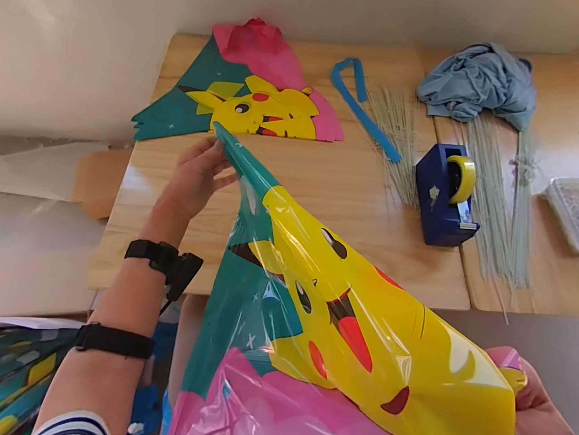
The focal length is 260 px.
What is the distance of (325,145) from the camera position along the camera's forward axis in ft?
2.137

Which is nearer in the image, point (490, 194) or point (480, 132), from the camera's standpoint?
point (490, 194)

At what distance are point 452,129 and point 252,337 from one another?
2.299 feet

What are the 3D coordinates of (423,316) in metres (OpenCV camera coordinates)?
(0.103, 0.076, 0.200)

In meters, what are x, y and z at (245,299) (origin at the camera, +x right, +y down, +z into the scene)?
(-0.069, 0.129, 0.406)

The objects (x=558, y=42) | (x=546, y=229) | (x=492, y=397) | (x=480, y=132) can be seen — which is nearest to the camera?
(x=492, y=397)

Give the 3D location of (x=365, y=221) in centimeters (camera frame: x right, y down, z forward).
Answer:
(16.8, 1.0, 57.2)

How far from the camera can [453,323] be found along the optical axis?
0.879m

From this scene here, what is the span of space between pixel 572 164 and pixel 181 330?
100.2 centimetres

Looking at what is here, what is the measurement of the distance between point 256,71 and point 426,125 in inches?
19.62

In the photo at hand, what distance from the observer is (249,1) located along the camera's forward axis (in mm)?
1082

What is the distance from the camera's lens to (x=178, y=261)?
0.368 metres

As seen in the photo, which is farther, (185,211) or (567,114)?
(567,114)

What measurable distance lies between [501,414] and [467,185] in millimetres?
433

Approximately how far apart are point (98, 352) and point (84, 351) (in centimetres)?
1.2

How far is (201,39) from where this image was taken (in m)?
0.791

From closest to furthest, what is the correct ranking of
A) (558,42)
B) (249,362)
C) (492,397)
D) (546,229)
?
(492,397), (249,362), (546,229), (558,42)

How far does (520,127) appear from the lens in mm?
680

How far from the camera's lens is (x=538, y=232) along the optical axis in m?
0.575

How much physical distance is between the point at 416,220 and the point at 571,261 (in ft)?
1.026

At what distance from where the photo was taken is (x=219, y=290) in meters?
0.432

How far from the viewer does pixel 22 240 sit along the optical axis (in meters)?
1.190

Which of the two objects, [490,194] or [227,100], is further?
[227,100]
